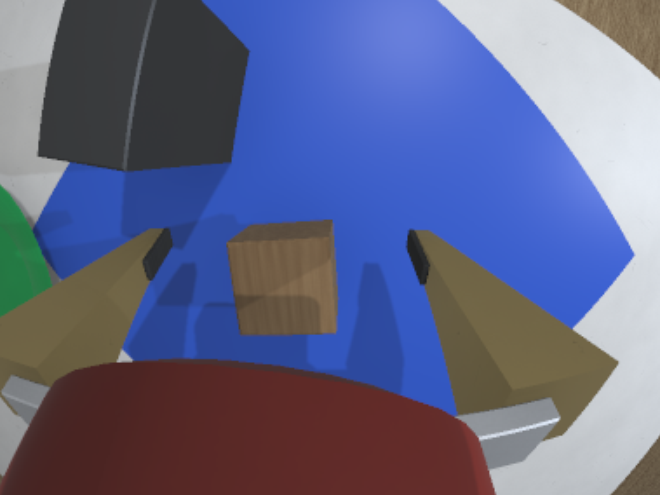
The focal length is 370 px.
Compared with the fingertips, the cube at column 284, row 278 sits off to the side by 3 millimeters left.
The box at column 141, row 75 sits 71 millimeters from the gripper's fingertips.
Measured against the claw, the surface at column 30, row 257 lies left.
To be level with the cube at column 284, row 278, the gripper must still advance 12 millimeters.
